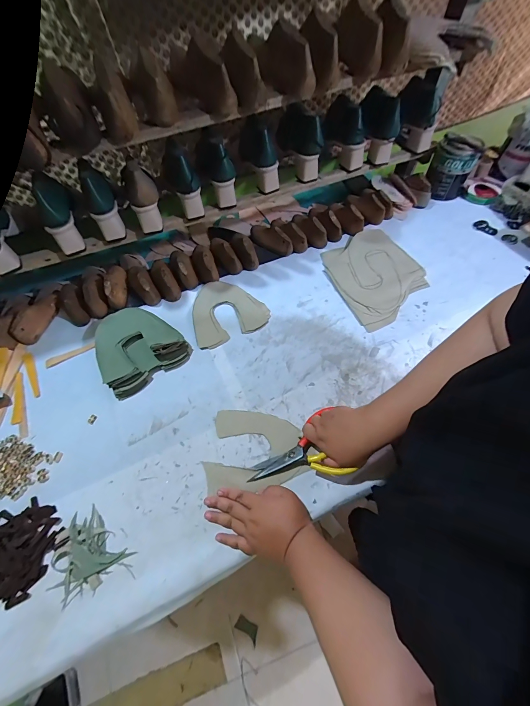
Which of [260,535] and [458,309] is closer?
[260,535]

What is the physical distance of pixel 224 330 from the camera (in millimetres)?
667

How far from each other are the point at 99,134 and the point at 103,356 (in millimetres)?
401

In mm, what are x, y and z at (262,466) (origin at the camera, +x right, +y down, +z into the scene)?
(-4, 200, 517)

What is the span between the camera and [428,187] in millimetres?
813

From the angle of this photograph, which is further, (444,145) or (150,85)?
(444,145)

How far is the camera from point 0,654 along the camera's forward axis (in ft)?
1.33

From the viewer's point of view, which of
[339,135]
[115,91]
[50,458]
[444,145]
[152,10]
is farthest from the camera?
[339,135]

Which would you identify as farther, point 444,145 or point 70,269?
point 70,269

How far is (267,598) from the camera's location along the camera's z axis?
3.362 feet

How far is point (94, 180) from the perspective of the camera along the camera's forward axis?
2.070 ft

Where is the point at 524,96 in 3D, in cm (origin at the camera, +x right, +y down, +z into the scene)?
(106.8, -105.5, 121.4)

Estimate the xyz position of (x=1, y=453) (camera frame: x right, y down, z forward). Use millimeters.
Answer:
(-490, 187, 548)

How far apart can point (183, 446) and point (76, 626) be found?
0.27 meters

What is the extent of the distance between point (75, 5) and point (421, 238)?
93.3 centimetres

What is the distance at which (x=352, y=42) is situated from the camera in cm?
60.2

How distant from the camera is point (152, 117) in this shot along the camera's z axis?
1.796 feet

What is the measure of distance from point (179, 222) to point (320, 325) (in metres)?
0.42

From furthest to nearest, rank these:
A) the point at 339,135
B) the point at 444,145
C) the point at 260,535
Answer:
the point at 339,135, the point at 444,145, the point at 260,535

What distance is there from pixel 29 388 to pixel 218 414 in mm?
409

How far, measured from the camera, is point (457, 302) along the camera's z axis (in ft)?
2.25

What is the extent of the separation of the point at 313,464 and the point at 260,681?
967mm

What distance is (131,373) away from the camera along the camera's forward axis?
58.9 cm
